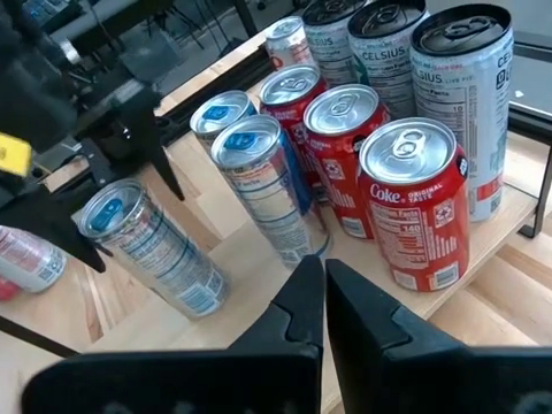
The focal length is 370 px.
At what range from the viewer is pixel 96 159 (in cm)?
67.5

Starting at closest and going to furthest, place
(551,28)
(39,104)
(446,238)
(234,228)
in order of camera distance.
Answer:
(39,104)
(446,238)
(234,228)
(551,28)

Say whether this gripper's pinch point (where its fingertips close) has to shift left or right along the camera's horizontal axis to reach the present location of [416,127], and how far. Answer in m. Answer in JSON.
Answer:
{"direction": "right", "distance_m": 0.069}

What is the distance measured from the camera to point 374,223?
23.6cm

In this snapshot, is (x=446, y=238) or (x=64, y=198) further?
(x=64, y=198)

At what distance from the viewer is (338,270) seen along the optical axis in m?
0.09

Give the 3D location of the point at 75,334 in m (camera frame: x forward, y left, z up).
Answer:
(0.454, 0.239, -0.152)

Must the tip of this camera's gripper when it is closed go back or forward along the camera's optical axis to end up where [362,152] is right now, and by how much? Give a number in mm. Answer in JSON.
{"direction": "forward", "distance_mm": 116}

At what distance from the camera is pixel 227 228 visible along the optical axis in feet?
1.55

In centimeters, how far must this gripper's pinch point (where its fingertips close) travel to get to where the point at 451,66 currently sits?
15.5

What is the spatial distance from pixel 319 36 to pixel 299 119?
0.215ft

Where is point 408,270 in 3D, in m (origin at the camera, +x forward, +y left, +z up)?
(0.254, -0.093, -0.044)

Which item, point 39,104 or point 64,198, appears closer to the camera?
point 39,104

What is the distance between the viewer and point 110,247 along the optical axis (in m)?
0.26

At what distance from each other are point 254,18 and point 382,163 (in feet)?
11.31

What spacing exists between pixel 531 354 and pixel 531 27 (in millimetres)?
2441

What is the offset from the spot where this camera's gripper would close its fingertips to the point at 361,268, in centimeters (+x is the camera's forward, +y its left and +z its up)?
(20.5, -5.7, -3.4)

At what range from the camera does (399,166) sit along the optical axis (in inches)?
8.09

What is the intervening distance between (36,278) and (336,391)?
43.9 cm

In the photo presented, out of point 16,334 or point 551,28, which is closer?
point 16,334

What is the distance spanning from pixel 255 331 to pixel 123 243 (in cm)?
22.3

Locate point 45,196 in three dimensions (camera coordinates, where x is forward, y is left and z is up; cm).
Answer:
(25.0, 15.1, 0.7)

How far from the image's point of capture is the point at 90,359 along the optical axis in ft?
0.12

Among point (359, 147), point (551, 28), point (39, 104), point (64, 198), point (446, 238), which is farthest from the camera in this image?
point (551, 28)

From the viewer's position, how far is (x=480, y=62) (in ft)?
0.64

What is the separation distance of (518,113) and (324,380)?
0.35 meters

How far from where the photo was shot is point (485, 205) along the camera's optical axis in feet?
0.92
